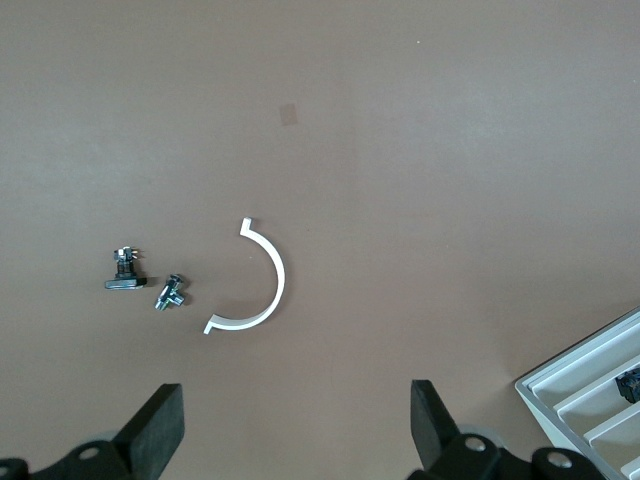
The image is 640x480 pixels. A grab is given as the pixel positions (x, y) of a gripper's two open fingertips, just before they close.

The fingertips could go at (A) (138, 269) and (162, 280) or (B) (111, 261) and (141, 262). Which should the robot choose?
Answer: B

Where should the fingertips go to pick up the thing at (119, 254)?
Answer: [[116, 243], [141, 294]]

